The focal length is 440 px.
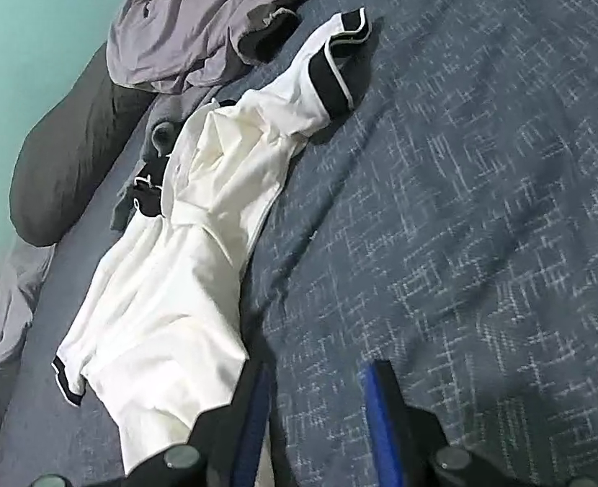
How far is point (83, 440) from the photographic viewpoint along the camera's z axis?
18.24 inches

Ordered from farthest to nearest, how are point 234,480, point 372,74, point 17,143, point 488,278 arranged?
point 17,143 → point 372,74 → point 488,278 → point 234,480

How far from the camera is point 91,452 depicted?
1.427ft

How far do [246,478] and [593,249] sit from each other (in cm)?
13.1

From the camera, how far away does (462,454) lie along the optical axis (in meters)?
0.08

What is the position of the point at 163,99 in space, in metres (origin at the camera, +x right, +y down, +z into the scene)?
(-0.226, -0.239, 0.688)

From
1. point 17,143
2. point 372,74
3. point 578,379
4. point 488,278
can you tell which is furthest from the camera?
point 17,143

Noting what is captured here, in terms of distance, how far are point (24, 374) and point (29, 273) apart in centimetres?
39.3

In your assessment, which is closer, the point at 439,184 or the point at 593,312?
the point at 593,312

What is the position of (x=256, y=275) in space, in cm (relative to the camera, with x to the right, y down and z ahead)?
(-2.8, 2.1, 29.4)

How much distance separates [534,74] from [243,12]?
44.8 centimetres

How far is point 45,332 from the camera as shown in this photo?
0.89 meters

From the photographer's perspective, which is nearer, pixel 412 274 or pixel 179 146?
pixel 412 274

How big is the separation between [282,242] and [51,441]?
55.6 cm

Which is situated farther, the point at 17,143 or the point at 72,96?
the point at 17,143

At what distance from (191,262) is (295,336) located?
0.15 metres

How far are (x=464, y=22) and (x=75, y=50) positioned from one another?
117.3cm

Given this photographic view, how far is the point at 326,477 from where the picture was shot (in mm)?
185

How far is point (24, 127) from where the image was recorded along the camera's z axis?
47.86 inches

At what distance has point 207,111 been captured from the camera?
420 mm

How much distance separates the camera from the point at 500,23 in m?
0.21

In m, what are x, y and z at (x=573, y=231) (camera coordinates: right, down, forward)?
(0.099, -0.005, 0.139)

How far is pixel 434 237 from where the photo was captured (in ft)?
0.63
